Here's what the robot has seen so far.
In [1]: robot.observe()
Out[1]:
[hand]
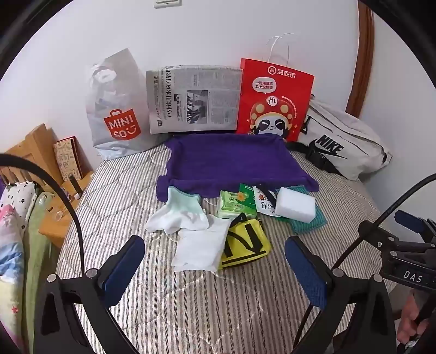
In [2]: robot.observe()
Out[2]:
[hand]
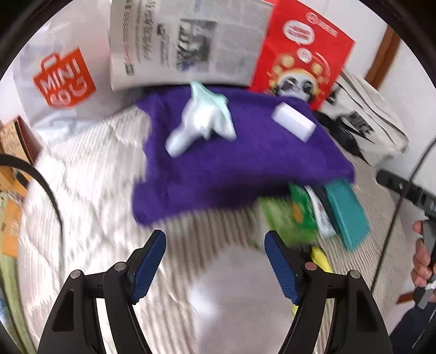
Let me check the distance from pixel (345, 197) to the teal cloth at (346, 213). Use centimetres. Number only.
3.0
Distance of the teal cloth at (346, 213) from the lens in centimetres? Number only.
20.6
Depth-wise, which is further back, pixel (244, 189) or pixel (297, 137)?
pixel (297, 137)
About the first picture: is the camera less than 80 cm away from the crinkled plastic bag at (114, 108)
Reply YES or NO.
YES
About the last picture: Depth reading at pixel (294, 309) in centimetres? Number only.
14.1
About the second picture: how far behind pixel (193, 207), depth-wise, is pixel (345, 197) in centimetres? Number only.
3.9
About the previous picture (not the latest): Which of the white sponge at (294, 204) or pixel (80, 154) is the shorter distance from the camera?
white sponge at (294, 204)
